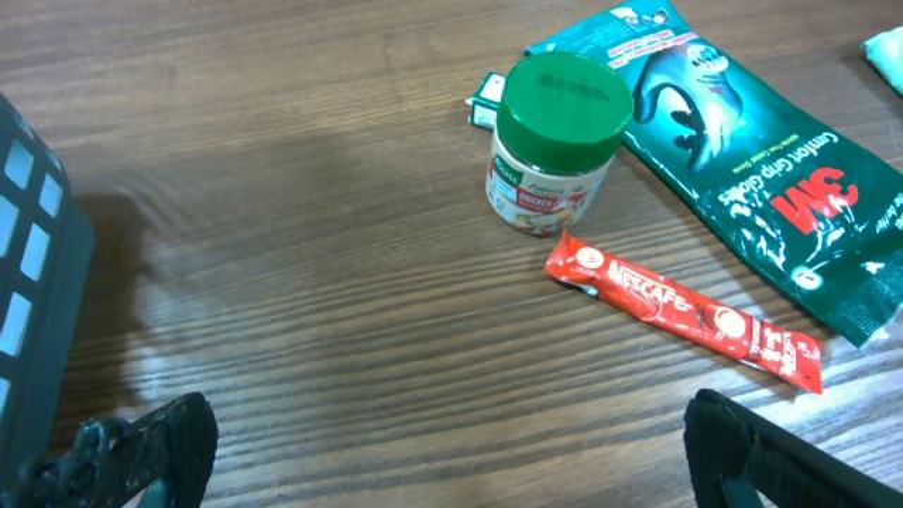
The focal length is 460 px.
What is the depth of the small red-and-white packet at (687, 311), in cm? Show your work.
Real size ≈ 15.2 cm
Endpoints: (552, 253), (820, 369)
Size in the image = √((820 - 552)² + (369 - 253)²) = 292 px
Depth = focal length · real size / size in the image = 460 · 15.2 / 292 = 23.9 cm
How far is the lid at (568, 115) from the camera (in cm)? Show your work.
Real size ≈ 6.0 cm
Endpoints: (503, 97), (623, 130)
Size in the image = √((623 - 503)² + (130 - 97)²) = 124 px
Depth = focal length · real size / size in the image = 460 · 6.0 / 124 = 22.3 cm
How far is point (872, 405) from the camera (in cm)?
23.8
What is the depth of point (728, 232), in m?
0.280
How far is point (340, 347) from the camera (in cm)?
24.5
